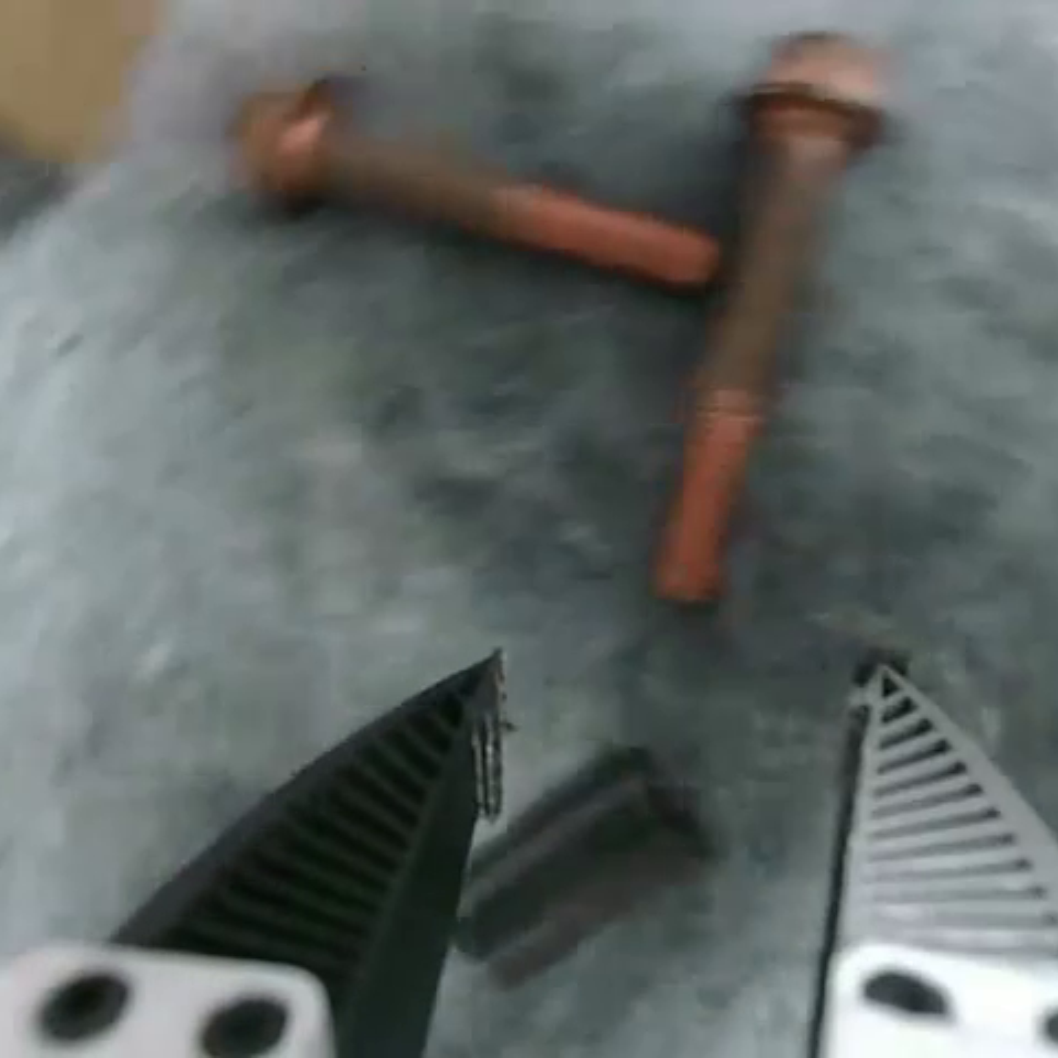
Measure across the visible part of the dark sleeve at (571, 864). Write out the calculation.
True size ≈ 1.9 cm
Opposite edges: (533, 804), (609, 923)
Size in the image = √((609 - 533)² + (923 - 804)²) = 141 px
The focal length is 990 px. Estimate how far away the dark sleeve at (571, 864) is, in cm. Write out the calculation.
Depth = focal length × true size / size in the image = 990 × 1.9 / 141 = 13.3 cm
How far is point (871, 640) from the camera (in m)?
0.14
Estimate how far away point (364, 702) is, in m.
0.16
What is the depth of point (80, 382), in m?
0.17
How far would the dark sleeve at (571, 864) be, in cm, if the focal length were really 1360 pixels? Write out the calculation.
Depth = focal length × true size / size in the image = 1360 × 1.9 / 141 = 18.3 cm
